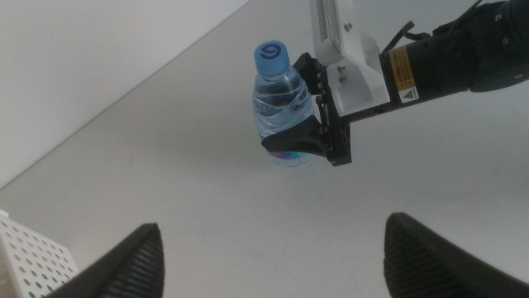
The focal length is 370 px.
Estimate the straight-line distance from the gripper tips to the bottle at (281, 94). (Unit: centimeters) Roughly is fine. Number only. 25
